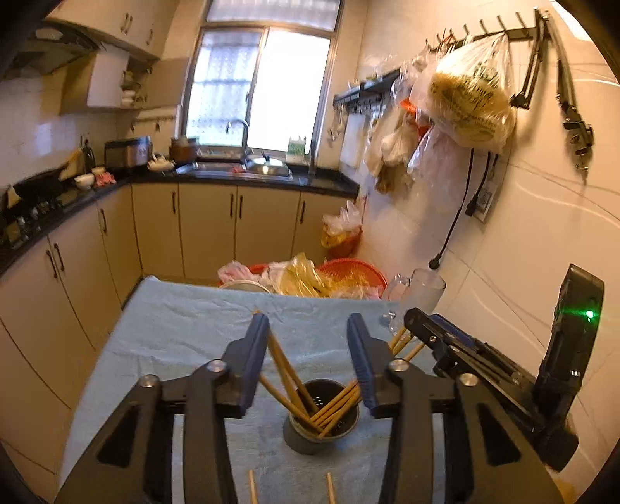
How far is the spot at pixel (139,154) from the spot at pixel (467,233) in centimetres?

169 cm.

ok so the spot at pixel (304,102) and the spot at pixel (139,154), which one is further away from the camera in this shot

The spot at pixel (304,102).

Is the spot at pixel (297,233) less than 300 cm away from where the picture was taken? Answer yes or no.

Yes.

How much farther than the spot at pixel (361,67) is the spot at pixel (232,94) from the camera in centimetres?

20 cm.

